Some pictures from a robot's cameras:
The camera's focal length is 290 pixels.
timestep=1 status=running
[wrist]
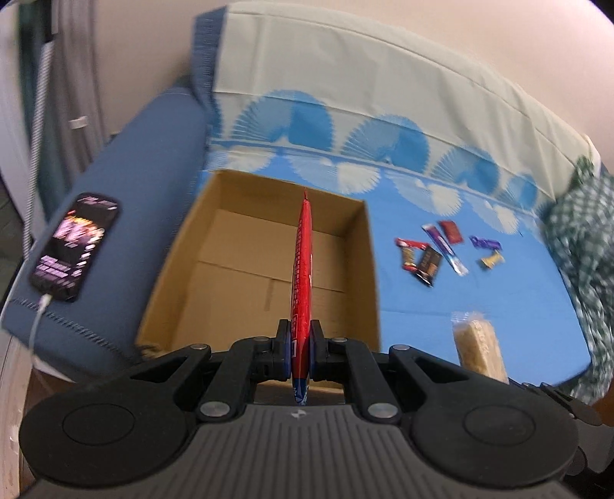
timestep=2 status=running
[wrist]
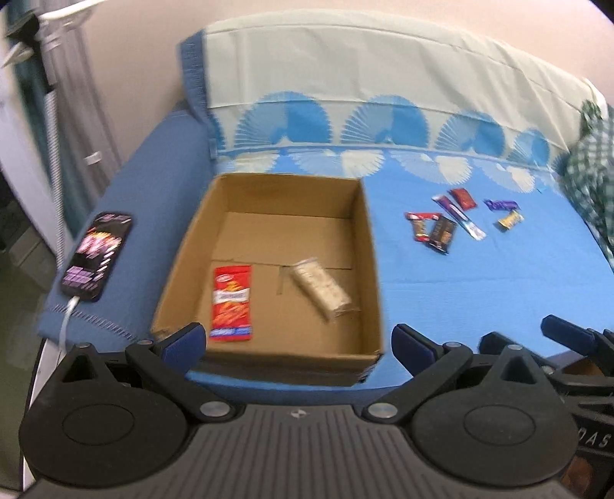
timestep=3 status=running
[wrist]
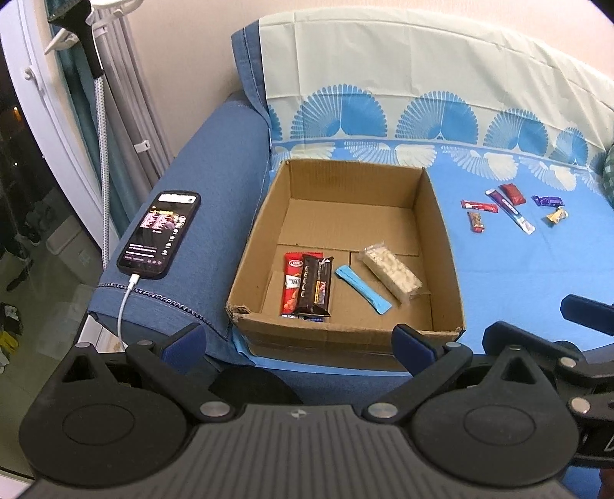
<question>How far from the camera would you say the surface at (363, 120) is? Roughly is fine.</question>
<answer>72 cm</answer>
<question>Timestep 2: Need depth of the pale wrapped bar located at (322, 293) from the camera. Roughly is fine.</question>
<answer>44 cm</answer>
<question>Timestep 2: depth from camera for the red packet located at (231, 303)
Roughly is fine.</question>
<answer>44 cm</answer>
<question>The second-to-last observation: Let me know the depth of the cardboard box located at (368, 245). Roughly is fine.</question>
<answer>43 cm</answer>
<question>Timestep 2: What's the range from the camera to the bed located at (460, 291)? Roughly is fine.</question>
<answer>49 cm</answer>
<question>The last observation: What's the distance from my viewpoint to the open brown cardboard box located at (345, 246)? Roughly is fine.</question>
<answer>51 cm</answer>
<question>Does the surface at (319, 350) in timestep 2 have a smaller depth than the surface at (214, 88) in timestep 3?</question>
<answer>Yes</answer>
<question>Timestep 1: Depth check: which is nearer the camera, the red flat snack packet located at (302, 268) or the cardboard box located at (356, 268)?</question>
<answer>The red flat snack packet</answer>
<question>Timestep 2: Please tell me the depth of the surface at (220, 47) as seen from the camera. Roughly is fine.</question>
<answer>57 cm</answer>
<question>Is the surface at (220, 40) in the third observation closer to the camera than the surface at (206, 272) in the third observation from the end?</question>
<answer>No</answer>
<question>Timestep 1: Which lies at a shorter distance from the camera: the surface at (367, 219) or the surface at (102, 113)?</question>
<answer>The surface at (367, 219)</answer>
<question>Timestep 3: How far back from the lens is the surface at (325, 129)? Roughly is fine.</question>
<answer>74 cm</answer>
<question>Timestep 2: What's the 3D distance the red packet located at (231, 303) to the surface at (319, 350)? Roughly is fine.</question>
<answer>16 cm</answer>
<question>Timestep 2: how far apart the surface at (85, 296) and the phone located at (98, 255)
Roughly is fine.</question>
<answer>7 cm</answer>
